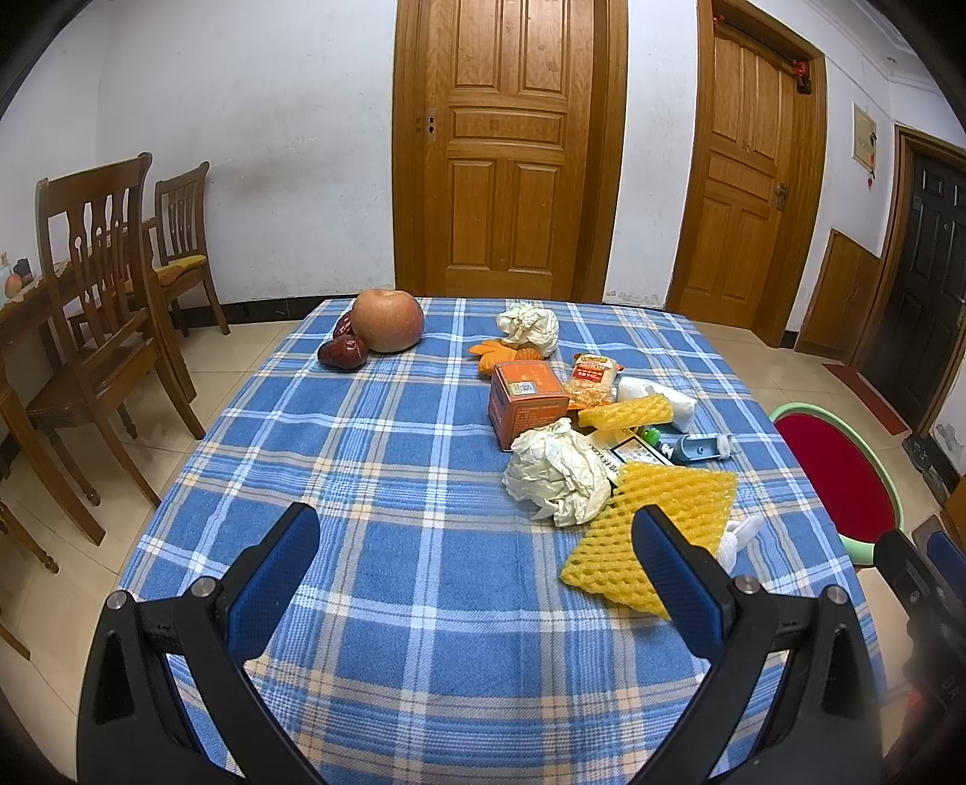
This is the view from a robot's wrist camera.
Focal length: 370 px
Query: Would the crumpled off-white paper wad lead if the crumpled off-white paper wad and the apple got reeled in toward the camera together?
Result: yes
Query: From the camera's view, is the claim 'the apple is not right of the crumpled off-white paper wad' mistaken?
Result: no
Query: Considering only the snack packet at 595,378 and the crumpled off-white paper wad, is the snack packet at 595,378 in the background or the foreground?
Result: the background
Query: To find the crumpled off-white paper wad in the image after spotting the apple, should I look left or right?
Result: right
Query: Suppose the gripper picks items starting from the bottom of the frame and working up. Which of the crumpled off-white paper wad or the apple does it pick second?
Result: the apple
